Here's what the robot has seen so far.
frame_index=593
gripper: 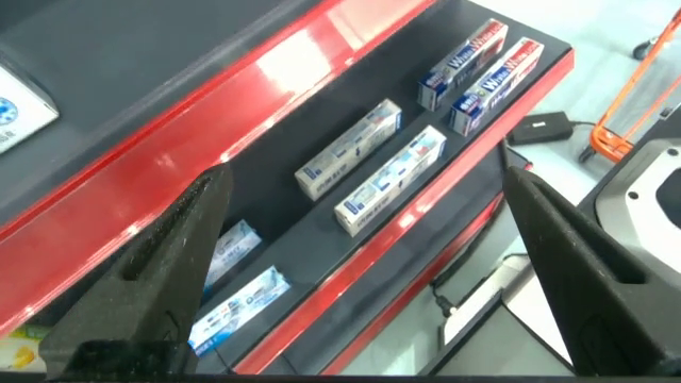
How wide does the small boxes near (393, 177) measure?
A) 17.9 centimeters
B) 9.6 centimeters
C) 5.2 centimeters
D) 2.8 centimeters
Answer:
C
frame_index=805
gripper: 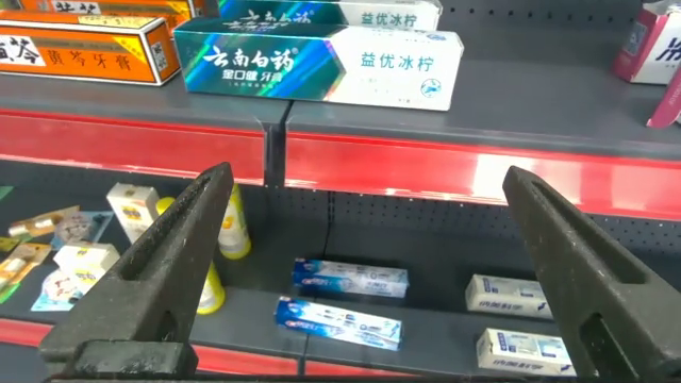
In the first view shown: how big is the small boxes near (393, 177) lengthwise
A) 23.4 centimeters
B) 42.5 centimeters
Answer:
A
